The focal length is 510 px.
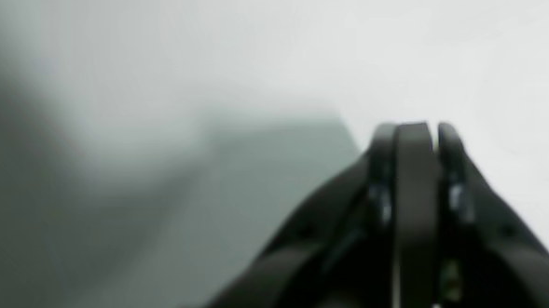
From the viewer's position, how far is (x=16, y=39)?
0.654 feet

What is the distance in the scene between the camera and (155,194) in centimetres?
17.7

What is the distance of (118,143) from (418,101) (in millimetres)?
98

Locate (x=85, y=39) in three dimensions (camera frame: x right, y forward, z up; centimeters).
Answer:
(-6.0, 19.0, 3.8)

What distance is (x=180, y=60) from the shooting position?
177 mm

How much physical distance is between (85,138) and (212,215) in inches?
2.02

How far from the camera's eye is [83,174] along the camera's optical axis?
0.613ft

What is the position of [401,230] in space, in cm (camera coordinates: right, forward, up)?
(2.4, 9.4, -1.5)

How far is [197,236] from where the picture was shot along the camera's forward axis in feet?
0.561

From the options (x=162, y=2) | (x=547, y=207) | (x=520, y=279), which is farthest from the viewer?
(x=162, y=2)

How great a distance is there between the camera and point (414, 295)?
9.4 cm

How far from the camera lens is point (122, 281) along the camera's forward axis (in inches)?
7.04

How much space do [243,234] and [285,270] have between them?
0.290ft

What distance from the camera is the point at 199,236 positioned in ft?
0.560

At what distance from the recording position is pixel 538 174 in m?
0.133

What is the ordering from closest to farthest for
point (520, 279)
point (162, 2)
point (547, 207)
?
point (520, 279) → point (547, 207) → point (162, 2)

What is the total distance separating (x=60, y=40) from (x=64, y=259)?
73mm

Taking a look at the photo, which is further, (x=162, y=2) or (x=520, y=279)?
(x=162, y=2)

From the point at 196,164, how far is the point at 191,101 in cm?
2.0

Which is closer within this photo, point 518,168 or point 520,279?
point 520,279

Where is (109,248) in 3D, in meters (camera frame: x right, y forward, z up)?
(-0.051, 0.182, -0.031)

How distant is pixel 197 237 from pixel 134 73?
0.188 feet

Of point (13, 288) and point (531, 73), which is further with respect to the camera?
point (13, 288)
